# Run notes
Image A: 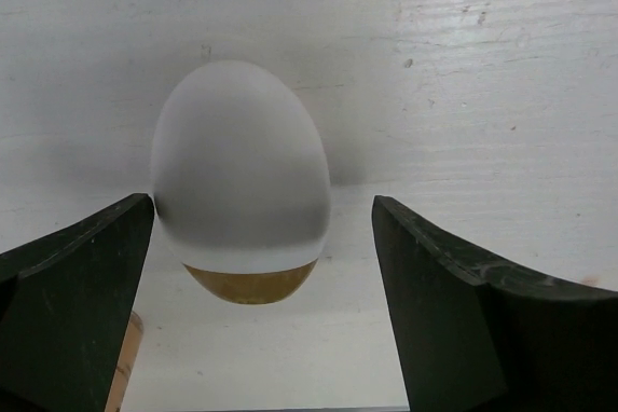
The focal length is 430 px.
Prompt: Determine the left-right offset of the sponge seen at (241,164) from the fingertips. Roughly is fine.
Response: About 6 mm left.

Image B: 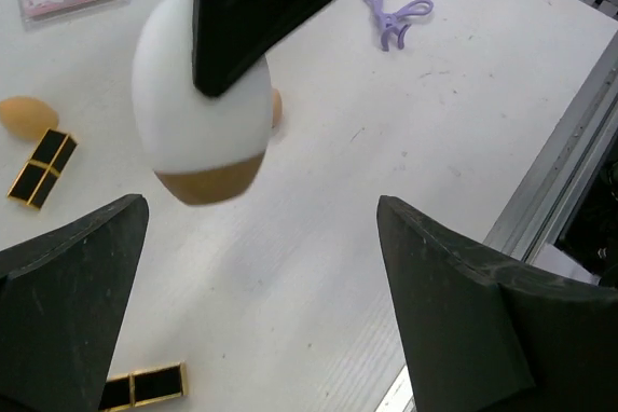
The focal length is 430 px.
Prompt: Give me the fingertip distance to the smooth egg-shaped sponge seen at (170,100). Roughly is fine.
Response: Roughly 61 mm.

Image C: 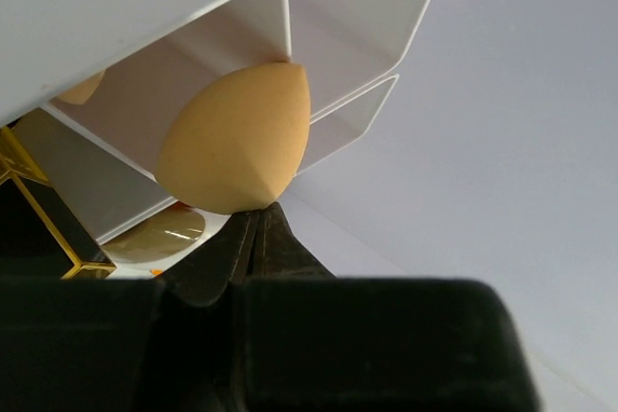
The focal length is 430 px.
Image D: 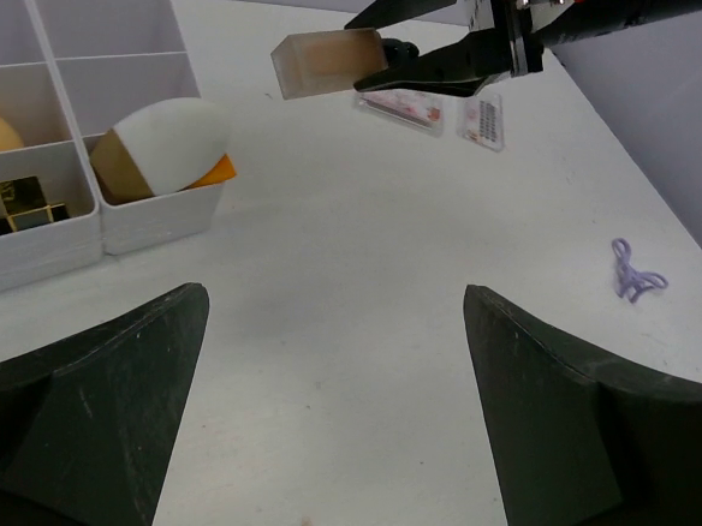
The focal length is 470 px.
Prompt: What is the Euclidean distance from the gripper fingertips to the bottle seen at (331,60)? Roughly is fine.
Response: Approximately 199 mm.

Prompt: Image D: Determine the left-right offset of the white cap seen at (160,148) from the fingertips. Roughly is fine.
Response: 129 mm left, roughly.

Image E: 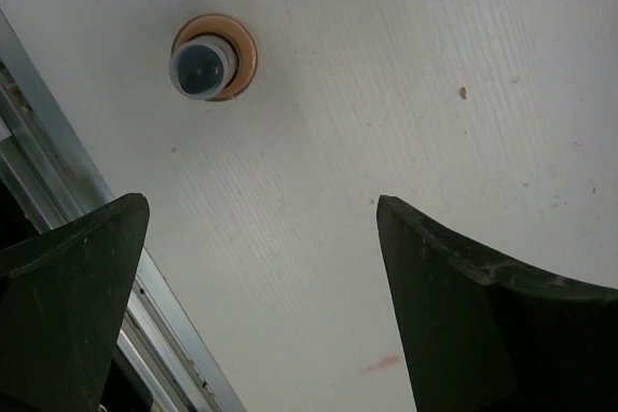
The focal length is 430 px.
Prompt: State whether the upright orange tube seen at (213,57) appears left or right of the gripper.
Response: Looks like left.

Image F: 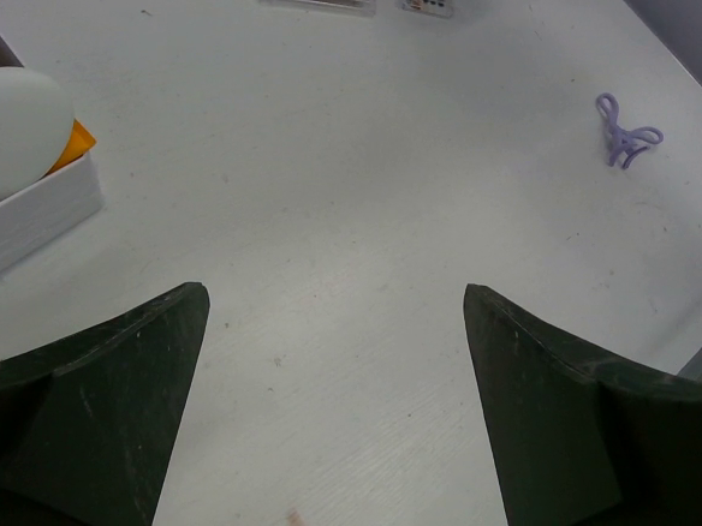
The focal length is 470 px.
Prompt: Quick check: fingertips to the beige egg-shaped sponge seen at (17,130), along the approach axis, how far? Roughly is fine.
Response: Approximately 121 mm.

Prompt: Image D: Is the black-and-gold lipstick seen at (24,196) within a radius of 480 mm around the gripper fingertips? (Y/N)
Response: Y.

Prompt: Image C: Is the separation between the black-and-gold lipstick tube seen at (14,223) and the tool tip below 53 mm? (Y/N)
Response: N.

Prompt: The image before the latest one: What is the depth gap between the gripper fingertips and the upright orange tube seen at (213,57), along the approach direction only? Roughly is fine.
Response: That'd be 28 mm.

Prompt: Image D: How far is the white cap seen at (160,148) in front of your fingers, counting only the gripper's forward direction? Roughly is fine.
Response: 176 mm.

